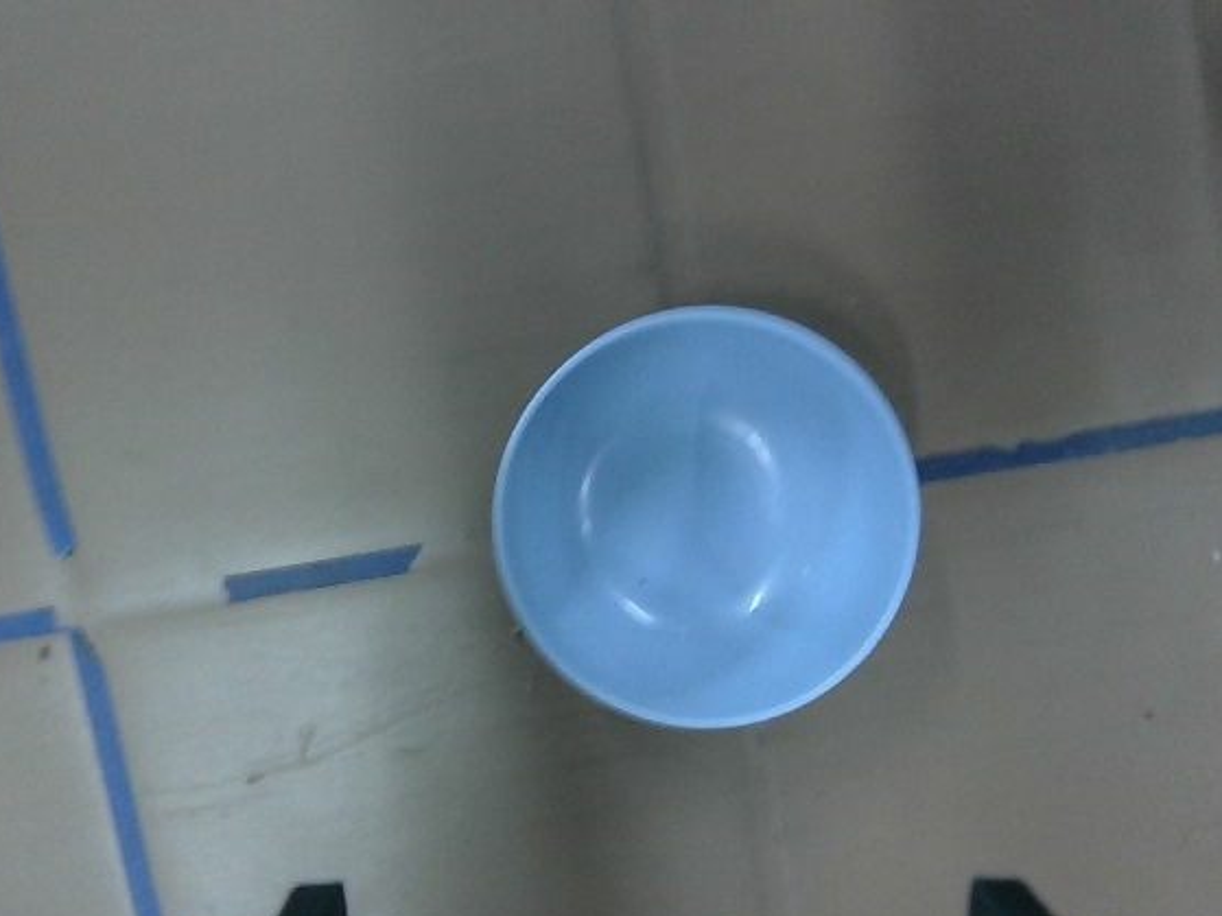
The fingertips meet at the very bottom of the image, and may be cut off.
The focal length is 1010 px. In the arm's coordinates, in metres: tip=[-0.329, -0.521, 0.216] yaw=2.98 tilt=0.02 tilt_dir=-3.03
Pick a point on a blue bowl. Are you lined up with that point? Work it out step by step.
Blue bowl: at (707, 497)
Spot straight below the gripper: (610, 642)
Error right in the image ~ 0.037 m
Error up in the image ~ 0.048 m
Image right, in the arm's axes = (cos(yaw), sin(yaw)) = (cos(2.98), sin(2.98)) = (-0.987, 0.161)
Image up, in the arm's axes = (-sin(yaw), cos(yaw)) = (-0.161, -0.987)
Move = error right * image right + error up * image up = 0.037 * (-0.987, 0.161) + 0.048 * (-0.161, -0.987) = (-0.044, -0.041) m
New position = tip + move = (-0.329, -0.521) + (-0.044, -0.041) = (-0.373, -0.562) m
Distance to move = sqrt((-0.044)**2 + (-0.041)**2) = 0.060 m
Lined up (within 0.02 m)? 0.060 >= 0.02, so no
